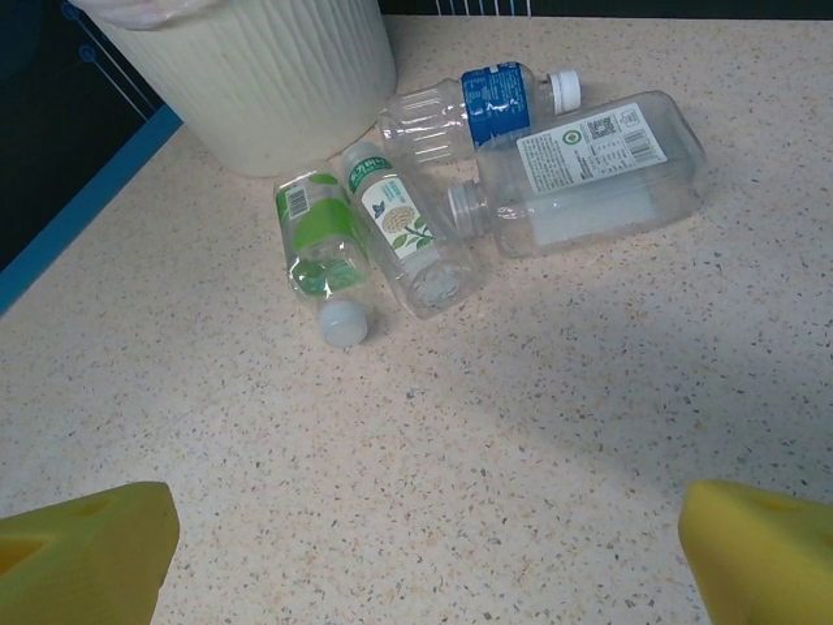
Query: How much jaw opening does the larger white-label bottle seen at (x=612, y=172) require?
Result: roughly 0.090 m
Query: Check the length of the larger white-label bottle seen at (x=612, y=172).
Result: It comes to about 0.160 m.
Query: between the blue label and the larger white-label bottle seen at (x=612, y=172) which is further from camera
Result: The blue label is the farther one.
